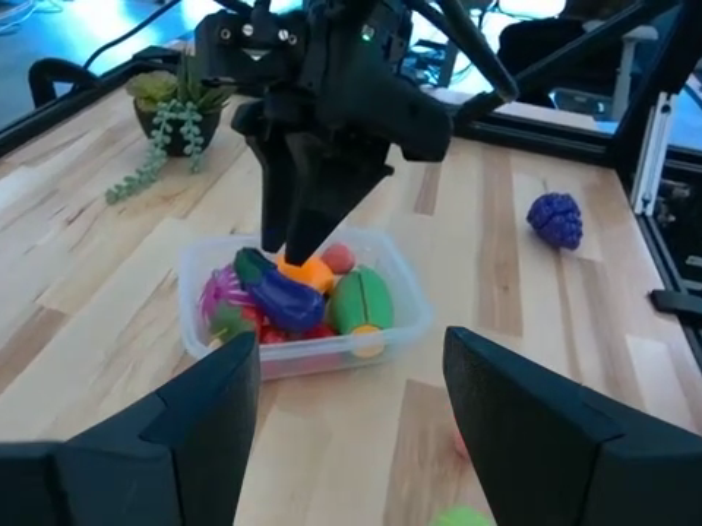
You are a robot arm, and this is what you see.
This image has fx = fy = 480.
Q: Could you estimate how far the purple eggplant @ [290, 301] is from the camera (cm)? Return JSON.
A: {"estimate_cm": 32.4}
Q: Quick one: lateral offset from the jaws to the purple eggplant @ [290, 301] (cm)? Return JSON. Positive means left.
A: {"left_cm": 2.1}
